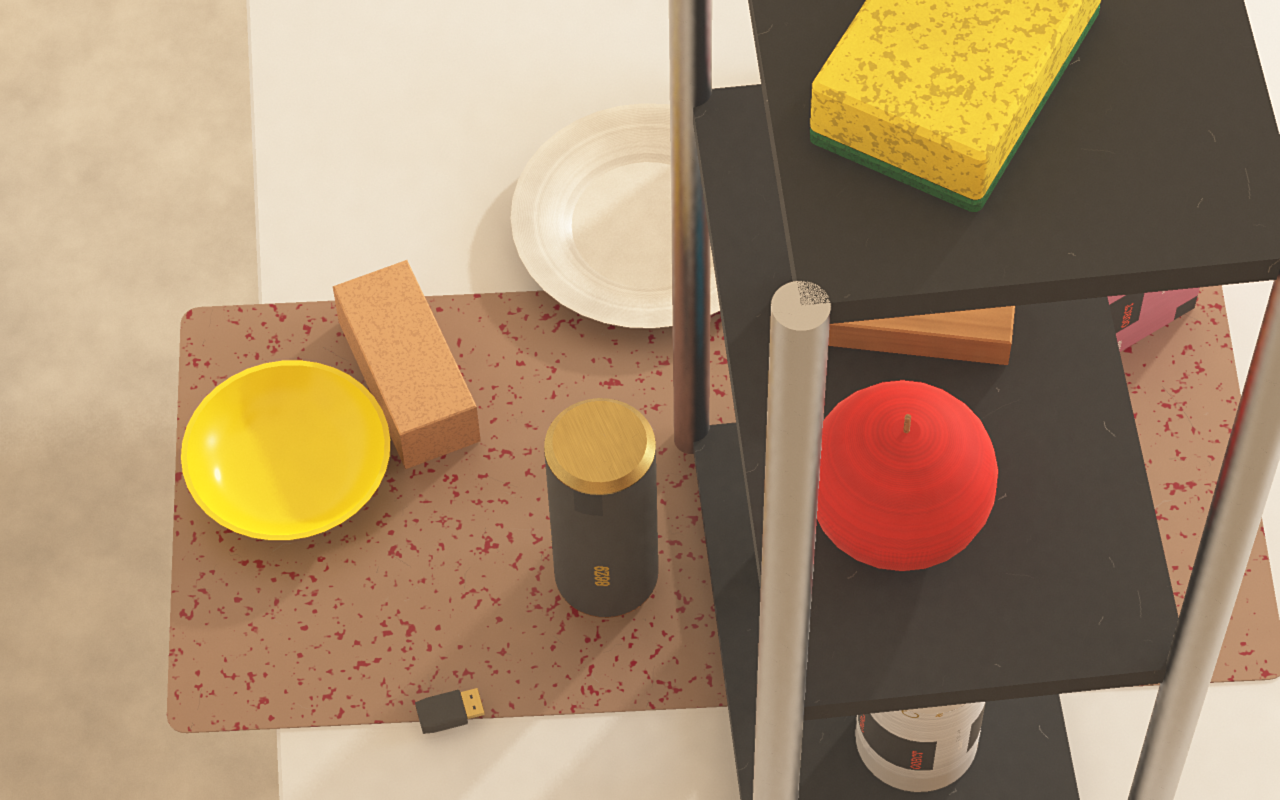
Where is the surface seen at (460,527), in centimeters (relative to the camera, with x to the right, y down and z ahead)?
(-9.3, 6.6, 162.1)

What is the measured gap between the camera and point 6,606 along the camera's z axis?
2305mm

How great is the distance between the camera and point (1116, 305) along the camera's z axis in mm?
1622

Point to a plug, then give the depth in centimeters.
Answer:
(448,710), 155.7 centimeters

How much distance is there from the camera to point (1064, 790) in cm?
152.5

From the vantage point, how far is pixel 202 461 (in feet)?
5.34

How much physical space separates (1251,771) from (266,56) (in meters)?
0.68

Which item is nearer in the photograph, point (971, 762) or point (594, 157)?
point (971, 762)

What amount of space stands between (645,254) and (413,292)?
13.4 centimetres

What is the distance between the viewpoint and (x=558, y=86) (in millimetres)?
1771

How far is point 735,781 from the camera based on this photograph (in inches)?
60.85

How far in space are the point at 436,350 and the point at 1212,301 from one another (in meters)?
0.42

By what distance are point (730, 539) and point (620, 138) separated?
26.1 cm

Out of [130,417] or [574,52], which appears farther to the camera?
[130,417]

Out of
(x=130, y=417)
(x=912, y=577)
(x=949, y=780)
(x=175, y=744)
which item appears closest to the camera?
(x=912, y=577)

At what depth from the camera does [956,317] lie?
4.279 feet

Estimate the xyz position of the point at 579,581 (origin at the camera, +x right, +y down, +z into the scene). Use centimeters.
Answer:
(-3.0, 9.0, 156.1)

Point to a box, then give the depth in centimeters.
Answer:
(407, 364), 163.1 centimeters

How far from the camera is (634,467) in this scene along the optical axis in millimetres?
1483
